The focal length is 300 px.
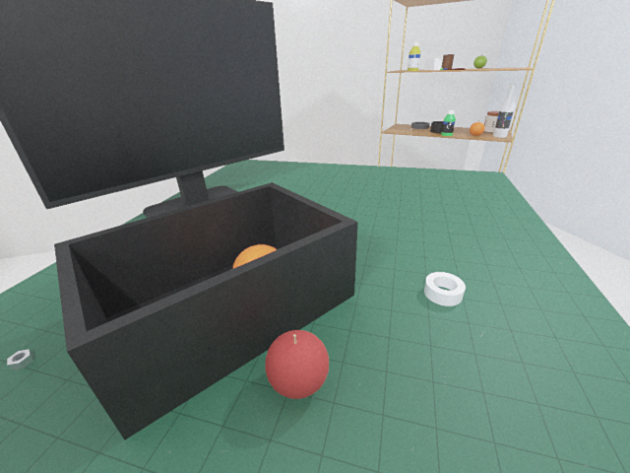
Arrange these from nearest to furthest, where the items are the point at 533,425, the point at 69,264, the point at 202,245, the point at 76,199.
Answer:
the point at 533,425
the point at 69,264
the point at 202,245
the point at 76,199

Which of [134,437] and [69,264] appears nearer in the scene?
[134,437]

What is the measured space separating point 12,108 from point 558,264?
34.83 inches

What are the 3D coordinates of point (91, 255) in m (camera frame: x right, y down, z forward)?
(-0.274, 0.024, 0.368)

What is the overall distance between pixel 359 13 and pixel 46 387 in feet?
8.832

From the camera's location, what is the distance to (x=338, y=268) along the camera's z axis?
38.7cm

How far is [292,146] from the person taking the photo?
253.8 cm

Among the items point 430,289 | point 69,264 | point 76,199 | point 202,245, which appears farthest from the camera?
point 76,199

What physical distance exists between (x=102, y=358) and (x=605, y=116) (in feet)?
9.603

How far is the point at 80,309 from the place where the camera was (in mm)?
252

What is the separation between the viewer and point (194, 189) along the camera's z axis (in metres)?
0.703

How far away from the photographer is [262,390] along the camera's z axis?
31.3 centimetres

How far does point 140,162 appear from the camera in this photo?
23.50 inches

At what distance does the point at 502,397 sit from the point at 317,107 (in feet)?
8.106

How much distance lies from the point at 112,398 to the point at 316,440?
178 millimetres

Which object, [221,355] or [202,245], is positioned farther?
[202,245]

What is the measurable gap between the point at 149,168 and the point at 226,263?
0.288 meters

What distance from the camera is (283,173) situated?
0.932 metres

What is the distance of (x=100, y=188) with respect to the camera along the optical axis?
0.567m

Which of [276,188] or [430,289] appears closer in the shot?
[430,289]

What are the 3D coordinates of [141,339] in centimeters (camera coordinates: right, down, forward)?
(-14.4, 8.5, 24.8)

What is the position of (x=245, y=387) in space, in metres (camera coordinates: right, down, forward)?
(-0.073, 0.159, 0.316)

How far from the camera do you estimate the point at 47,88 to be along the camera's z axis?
0.472 meters
